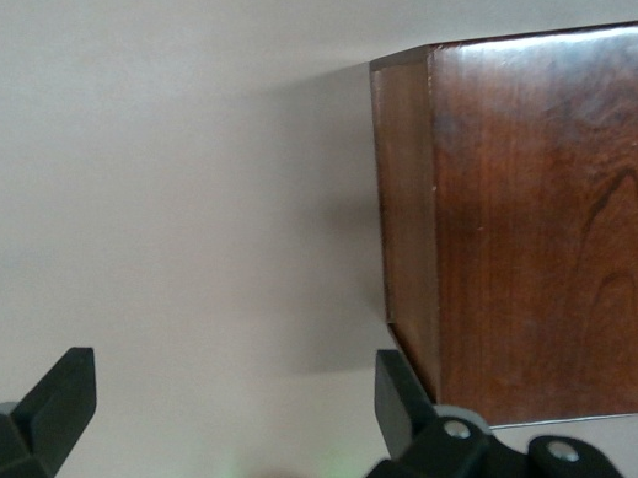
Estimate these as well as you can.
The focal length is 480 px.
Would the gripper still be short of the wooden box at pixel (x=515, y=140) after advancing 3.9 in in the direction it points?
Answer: yes
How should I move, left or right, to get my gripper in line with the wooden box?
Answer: right
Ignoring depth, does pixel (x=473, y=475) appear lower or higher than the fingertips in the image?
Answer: lower
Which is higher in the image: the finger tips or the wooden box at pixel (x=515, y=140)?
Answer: the wooden box at pixel (x=515, y=140)
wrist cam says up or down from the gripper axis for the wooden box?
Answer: up
